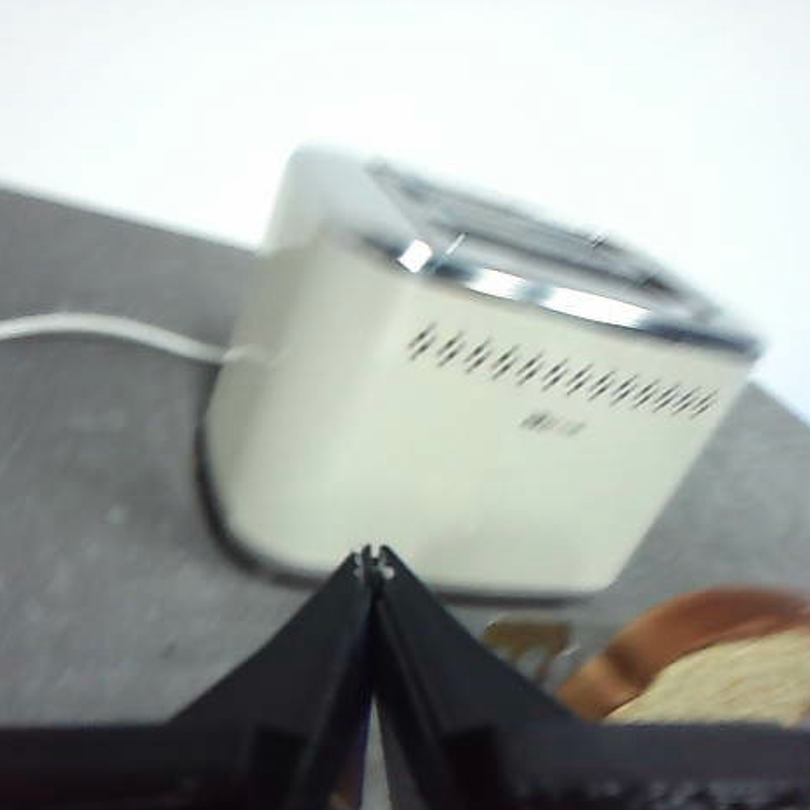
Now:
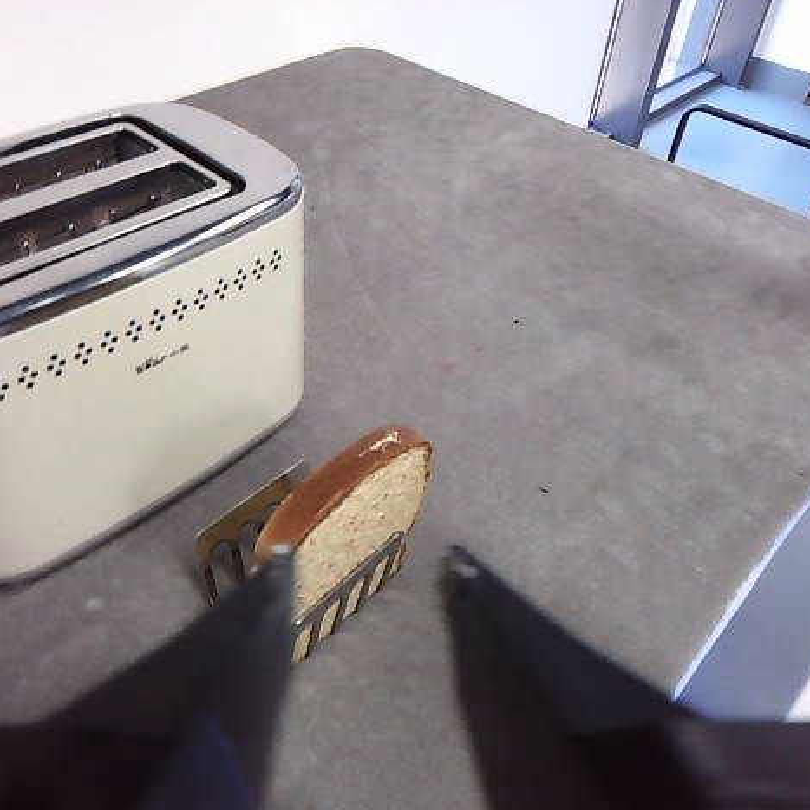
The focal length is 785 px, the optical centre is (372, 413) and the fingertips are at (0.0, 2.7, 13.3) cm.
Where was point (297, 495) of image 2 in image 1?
[681, 607]
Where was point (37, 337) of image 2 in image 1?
[482, 319]
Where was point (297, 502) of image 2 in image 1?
[684, 612]
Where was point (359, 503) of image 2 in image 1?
[761, 665]
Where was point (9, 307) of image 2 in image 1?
[477, 277]
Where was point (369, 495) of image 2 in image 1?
[777, 664]
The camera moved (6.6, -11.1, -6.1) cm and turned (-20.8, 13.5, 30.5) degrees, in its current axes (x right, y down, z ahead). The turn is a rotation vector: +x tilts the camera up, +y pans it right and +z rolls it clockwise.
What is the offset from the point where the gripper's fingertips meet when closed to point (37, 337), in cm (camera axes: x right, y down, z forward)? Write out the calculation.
Match in image 1: (482, 319)
Lens distortion: small
With the camera's turn undone = (482, 319) rotated by (20.8, -13.5, -30.5) degrees = (152, 16)
Shift in y = 16 - 337 = -321 px
Pixels from centre = 16 - 413 = -397 px
Depth = (focal length · move down - pixels from centre · move ahead) / shift = (785 · (-11.1) - (-397) · (-6.1)) / (-321) = (-8713.5 - 2421.7) / (-321) = -11135.2 / (-321) = 34.7 cm
Right of the camera = (x - centre x) · depth / focal length = (37 - 372) · 34.7 / 785 = -14.8 cm
Down from the camera = (y - centre y) · depth / focal length = (337 - 413) · 34.7 / 785 = -3.4 cm
Offset = (right, down, depth) - fingertips = (-14.8, -3.4, 34.7) - (0.0, 2.7, 13.3) = (-14.8, -6.1, 21.4) cm
Between the fingers? no
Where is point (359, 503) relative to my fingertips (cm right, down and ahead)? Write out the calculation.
Match in image 1: (761, 665)
Lens distortion: small
With the camera's turn undone = (761, 665) rotated by (20.8, -13.5, -30.5) degrees = (550, 212)
Shift in y = 212 - 503 = -291 px
Pixels from centre = 212 - 413 = -201 px
Depth = (focal length · move down - pixels from centre · move ahead) / shift = (785 · (-11.1) - (-201) · (-6.1)) / (-291) = (-8713.5 - 1226.1) / (-291) = -9939.6 / (-291) = 34.2 cm
Right of the camera = (x - centre x) · depth / focal length = (359 - 372) · 34.2 / 785 = -0.6 cm
Down from the camera = (y - centre y) · depth / focal length = (503 - 413) · 34.2 / 785 = 3.9 cm
Offset = (right, down, depth) - fingertips = (-0.6, 3.9, 34.2) - (0.0, 2.7, 13.3) = (-0.6, 1.2, 20.9) cm
Between the fingers? no
